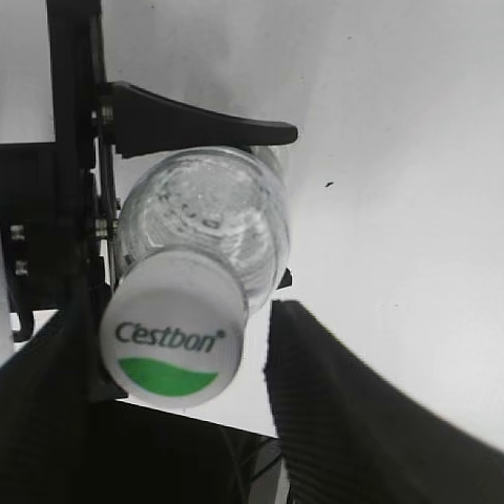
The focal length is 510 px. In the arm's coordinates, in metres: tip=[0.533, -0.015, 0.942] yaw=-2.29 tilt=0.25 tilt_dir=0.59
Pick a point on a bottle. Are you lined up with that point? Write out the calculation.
Bottle: at (204, 233)
Going straight down, the gripper lands at: (179, 340)
Offset right in the picture ≈ -0.003 m
Offset up in the picture ≈ 0.009 m
Picture right, in the arm's axes = (cos(yaw), sin(yaw)) = (cos(-2.29), sin(-2.29)) = (-0.659, -0.752)
Picture up, in the arm's axes = (-sin(yaw), cos(yaw)) = (0.752, -0.659)
Move = offset right × picture right + offset up × picture up = -0.003 × (-0.659, -0.752) + 0.009 × (0.752, -0.659) = (0.009, -0.004) m
Target = tip + move = (0.533, -0.015) + (0.009, -0.004) = (0.542, -0.019) m
Length of the move = √(0.009² + (-0.004)²) = 0.010 m
Lined up (within 0.02 m)? 0.010 < 0.02, so yes
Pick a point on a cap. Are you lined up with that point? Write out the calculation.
Cap: at (175, 315)
Going straight down, the gripper lands at: (179, 340)
Offset right in the picture ≈ 0.002 m
Offset up in the picture ≈ 0.012 m
Picture right, in the arm's axes = (cos(yaw), sin(yaw)) = (cos(-2.29), sin(-2.29)) = (-0.659, -0.752)
Picture up, in the arm's axes = (-sin(yaw), cos(yaw)) = (0.752, -0.659)
Move = offset right × picture right + offset up × picture up = 0.002 × (-0.659, -0.752) + 0.012 × (0.752, -0.659) = (0.008, -0.009) m
Target = tip + move = (0.533, -0.015) + (0.008, -0.009) = (0.541, -0.024) m
Length of the move = √(0.008² + (-0.009)²) = 0.012 m
Lined up (within 0.02 m)? 0.012 < 0.02, so yes
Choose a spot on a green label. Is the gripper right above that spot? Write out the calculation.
Green label: at (156, 377)
Going straight down, the gripper lands at: (179, 340)
Offset right in the picture ≈ -0.002 m
Offset up in the picture ≈ -0.003 m
Picture right, in the arm's axes = (cos(yaw), sin(yaw)) = (cos(-2.29), sin(-2.29)) = (-0.659, -0.752)
Picture up, in the arm's axes = (-sin(yaw), cos(yaw)) = (0.752, -0.659)
Move = offset right × picture right + offset up × picture up = -0.002 × (-0.659, -0.752) + (-0.003) × (0.752, -0.659) = (-0.001, 0.003) m
Target = tip + move = (0.533, -0.015) + (-0.001, 0.003) = (0.532, -0.012) m
Length of the move = √((-0.001)² + 0.003²) = 0.003 m
Lined up (within 0.02 m)? 0.003 < 0.02, so yes
